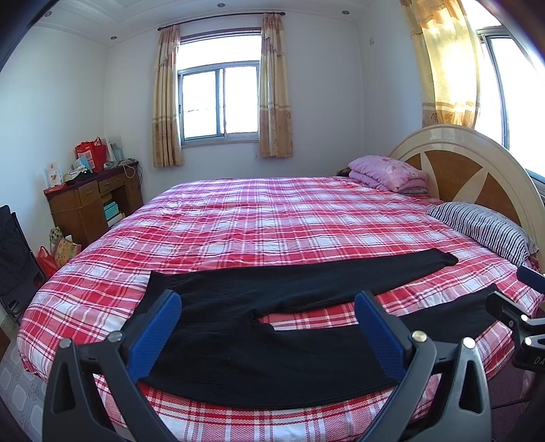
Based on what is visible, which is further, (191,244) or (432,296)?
(191,244)

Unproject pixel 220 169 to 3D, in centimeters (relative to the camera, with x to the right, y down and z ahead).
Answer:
(-53.8, -73.7, 235.1)

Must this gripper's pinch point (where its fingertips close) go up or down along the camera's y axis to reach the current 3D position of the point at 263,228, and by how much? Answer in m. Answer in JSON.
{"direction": "up", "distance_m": 0.047}

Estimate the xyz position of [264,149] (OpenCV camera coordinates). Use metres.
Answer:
(-0.017, -0.916, 2.174)

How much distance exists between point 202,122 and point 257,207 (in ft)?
6.24

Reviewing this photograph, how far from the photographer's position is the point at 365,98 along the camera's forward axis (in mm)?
1948

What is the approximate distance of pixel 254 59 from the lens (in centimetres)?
184.3

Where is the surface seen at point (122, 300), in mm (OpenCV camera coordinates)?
(-323, 155, 370)

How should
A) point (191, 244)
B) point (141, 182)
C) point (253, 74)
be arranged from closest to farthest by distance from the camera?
1. point (191, 244)
2. point (253, 74)
3. point (141, 182)

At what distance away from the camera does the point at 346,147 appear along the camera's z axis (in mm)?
2259

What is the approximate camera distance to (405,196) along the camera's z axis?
107.2cm

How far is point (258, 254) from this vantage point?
573 mm

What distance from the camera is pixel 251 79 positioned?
6.530 ft

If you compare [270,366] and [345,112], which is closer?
[270,366]

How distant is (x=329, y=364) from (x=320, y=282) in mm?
207

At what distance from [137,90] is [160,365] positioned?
2.98 m

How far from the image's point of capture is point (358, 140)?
2226 mm

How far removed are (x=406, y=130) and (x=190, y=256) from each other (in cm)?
193.1

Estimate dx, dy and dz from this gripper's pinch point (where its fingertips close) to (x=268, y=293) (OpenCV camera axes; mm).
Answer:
(6, 92, 289)

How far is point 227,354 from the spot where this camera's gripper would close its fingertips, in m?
0.23

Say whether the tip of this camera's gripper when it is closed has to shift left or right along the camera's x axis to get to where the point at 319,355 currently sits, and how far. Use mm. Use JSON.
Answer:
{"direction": "right", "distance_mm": 84}

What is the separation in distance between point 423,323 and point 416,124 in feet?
5.60

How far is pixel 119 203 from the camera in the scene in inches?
79.04

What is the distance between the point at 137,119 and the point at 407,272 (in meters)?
2.98

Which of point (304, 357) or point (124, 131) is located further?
point (124, 131)

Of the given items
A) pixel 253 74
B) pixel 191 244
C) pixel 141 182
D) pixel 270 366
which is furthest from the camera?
pixel 141 182

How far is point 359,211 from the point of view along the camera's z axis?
0.86 m
